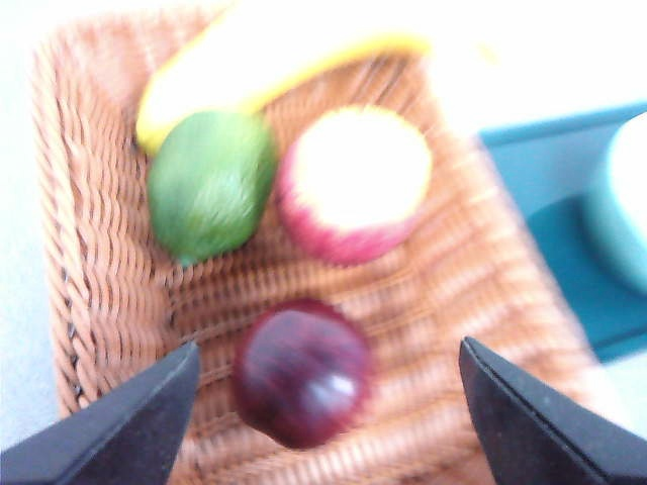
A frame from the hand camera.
<question>Counting everything to the gripper's left as seen by the camera, is the green avocado one of the things counted?</question>
<answer>Yes</answer>
<question>If the robot shifts sideways to the camera's right, does it go toward or away from the green avocado?</question>
<answer>Away from</answer>
<question>If you counted objects on each side of the photo's vertical midline, which side's count, left or right, would leave out the basket located at (x=468, y=275)?</question>
<answer>Left</answer>
